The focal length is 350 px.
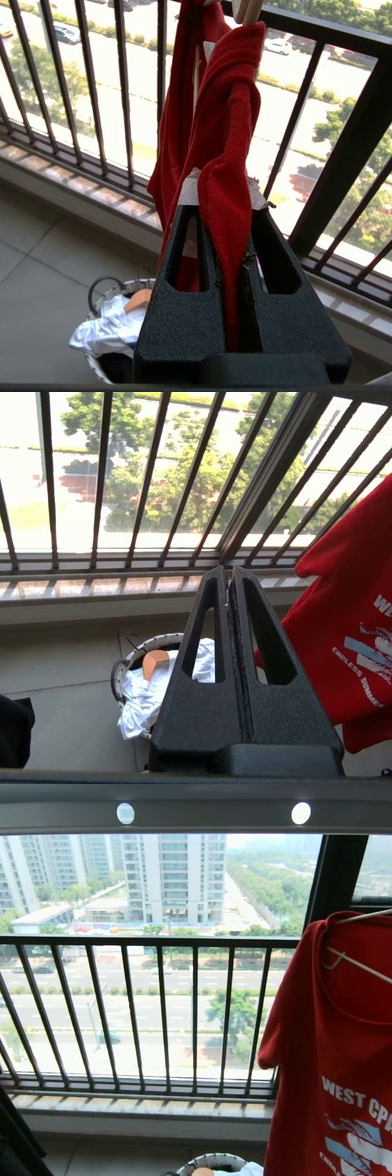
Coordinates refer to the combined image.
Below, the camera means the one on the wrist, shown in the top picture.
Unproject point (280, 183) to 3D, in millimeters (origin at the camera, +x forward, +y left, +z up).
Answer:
(1101, -258, 41)

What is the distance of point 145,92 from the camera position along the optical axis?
1063mm

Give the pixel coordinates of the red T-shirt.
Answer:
(221,164)

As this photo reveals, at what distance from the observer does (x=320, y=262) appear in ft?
3.866

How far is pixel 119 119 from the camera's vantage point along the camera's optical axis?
3.965ft

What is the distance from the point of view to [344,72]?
78.1 centimetres

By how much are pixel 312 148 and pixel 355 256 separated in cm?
43.2

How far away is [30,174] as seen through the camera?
1510 millimetres

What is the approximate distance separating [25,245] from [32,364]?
532 mm

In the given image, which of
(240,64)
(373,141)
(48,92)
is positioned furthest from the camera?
(48,92)

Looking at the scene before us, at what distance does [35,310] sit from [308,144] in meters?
1.180

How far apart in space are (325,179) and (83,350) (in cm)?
83.6

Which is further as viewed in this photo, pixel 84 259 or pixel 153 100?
pixel 84 259

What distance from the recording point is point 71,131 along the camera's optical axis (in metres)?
1.360

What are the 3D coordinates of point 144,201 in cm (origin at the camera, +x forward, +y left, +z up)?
(136.7, 20.3, -2.0)

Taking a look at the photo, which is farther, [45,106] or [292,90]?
[45,106]

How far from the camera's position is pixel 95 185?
1.438 meters

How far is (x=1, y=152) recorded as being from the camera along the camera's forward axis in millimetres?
1528
